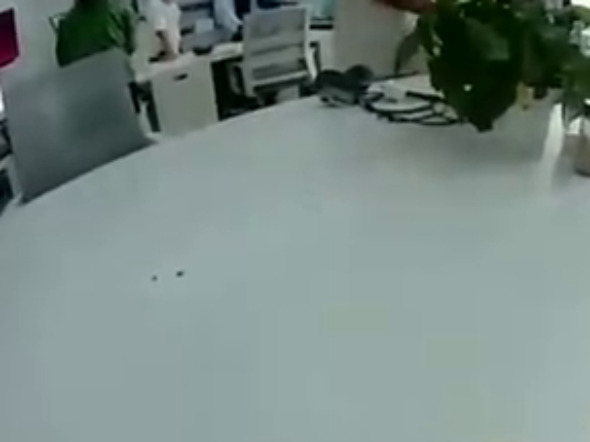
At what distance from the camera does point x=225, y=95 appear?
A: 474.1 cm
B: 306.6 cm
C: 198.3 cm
B
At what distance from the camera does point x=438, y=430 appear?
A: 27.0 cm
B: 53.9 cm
A
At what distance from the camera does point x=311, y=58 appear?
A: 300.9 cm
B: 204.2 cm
A
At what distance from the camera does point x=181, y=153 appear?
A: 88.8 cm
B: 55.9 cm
A
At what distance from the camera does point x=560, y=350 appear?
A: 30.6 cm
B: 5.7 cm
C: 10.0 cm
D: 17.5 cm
A
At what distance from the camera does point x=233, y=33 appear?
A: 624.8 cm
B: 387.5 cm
B
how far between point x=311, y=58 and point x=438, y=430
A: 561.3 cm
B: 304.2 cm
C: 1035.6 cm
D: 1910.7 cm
B
